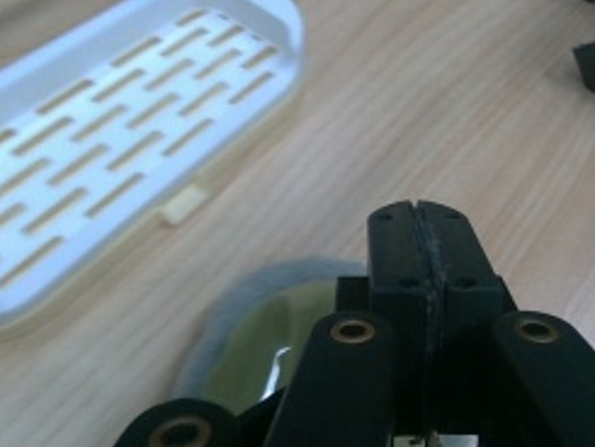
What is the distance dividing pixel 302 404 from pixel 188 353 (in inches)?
4.41

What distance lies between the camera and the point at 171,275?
17.8 cm

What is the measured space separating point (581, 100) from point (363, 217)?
0.390ft

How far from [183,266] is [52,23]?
127 millimetres

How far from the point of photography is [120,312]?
17.3 cm

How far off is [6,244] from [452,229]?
5.32 inches

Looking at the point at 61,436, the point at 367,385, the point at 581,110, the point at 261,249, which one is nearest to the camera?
the point at 367,385

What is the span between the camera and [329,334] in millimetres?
74

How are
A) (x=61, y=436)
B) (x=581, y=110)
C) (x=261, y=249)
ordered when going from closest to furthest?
(x=61, y=436)
(x=261, y=249)
(x=581, y=110)

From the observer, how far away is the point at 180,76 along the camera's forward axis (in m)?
0.20

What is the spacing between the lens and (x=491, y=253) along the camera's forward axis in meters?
0.18

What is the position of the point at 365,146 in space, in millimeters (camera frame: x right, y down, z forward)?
(27, -30, 206)

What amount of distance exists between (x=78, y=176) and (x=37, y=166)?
0.01m

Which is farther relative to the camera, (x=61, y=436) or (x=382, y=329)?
(x=61, y=436)

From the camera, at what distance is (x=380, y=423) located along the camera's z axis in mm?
57

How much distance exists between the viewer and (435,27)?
24.0 centimetres

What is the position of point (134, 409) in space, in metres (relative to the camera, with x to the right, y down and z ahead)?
(-0.046, 0.054, 0.159)

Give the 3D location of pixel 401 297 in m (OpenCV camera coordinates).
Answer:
(0.016, 0.012, 0.081)

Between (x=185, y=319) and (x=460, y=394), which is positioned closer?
(x=460, y=394)

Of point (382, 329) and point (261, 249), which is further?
point (261, 249)

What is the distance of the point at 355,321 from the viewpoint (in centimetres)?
7.6

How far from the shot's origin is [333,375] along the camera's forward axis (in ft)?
0.21

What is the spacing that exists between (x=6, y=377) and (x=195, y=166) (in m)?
0.08
